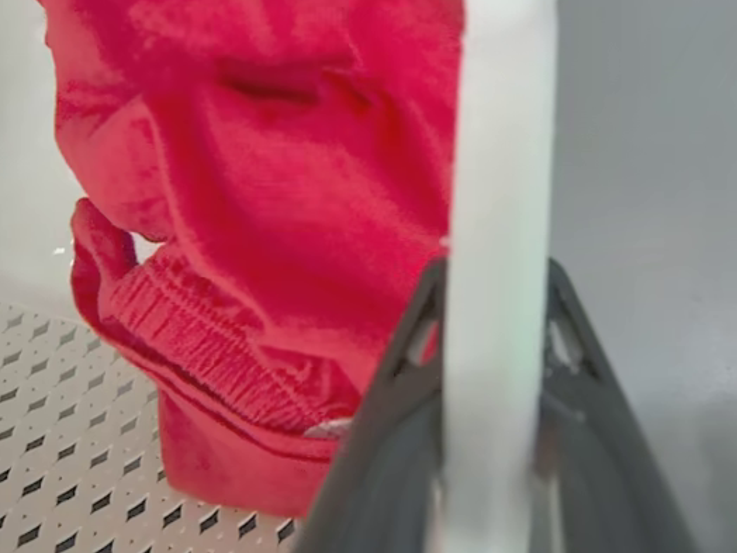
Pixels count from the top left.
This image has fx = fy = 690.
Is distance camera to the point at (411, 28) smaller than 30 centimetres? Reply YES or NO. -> YES
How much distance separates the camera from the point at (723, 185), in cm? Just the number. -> 27.6
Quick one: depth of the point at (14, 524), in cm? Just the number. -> 24.2
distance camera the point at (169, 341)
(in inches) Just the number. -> 8.7
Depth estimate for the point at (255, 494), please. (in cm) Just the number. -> 23.1
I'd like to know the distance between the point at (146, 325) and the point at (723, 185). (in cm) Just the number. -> 22.9
